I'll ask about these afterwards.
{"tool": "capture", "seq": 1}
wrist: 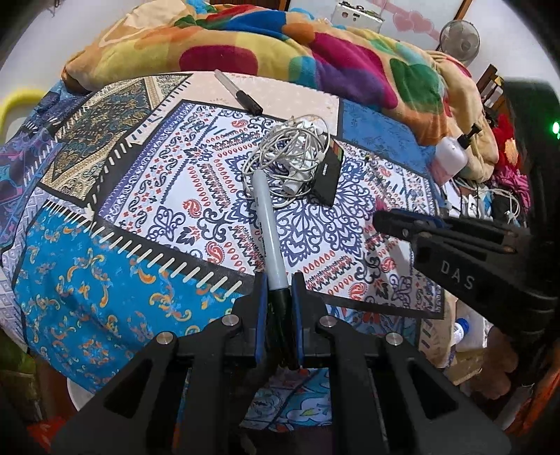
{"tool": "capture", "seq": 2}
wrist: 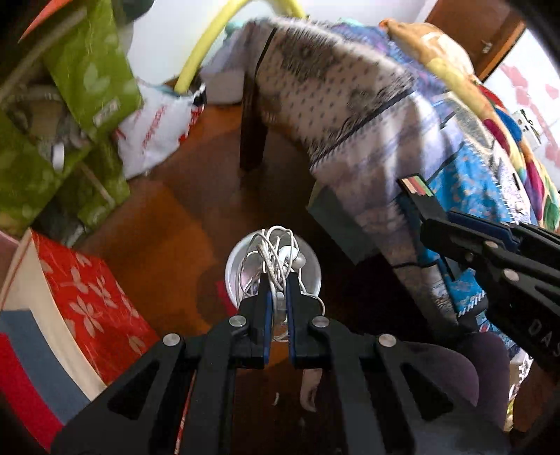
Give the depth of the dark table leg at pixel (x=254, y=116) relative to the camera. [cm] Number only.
43.2
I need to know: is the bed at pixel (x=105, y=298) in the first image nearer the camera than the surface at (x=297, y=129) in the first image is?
yep
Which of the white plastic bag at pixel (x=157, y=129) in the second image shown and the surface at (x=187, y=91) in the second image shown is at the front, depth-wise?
white plastic bag at pixel (x=157, y=129) in the second image shown
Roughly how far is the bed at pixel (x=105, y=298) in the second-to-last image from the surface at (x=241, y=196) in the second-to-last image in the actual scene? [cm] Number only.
13.5
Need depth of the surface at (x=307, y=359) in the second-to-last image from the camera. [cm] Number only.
6.4
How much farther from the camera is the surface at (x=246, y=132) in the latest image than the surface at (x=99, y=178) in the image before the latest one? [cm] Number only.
34.7
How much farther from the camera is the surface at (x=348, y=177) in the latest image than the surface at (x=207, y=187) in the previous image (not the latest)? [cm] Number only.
11.4
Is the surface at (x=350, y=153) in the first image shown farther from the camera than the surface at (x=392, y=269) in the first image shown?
yep
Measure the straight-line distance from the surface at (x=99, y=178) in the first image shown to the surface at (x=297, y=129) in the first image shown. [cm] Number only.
20.1
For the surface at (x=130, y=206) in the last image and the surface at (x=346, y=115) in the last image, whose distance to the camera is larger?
surface at (x=130, y=206) in the last image
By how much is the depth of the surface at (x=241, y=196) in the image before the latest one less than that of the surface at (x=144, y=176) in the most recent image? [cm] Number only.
44.3
